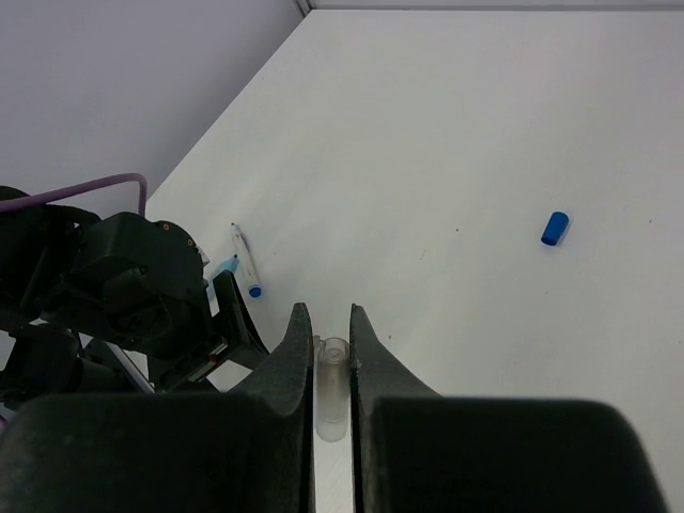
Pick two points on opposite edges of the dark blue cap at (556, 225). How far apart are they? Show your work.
Real span: about 3.4 cm
Endpoints: (548, 244), (562, 213)
Apparent span = sqrt((562 - 548)^2 + (244 - 213)^2) = 34 px
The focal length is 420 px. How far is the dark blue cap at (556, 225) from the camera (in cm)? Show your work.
Depth = focal length * real span / apparent span = 420 * 3.4 / 34 = 42.0 cm
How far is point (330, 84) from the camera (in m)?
0.685
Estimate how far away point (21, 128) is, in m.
0.626
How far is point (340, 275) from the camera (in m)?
0.485
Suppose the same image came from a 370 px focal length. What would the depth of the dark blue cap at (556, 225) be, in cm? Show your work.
Depth = focal length * real span / apparent span = 370 * 3.4 / 34 = 37.0 cm
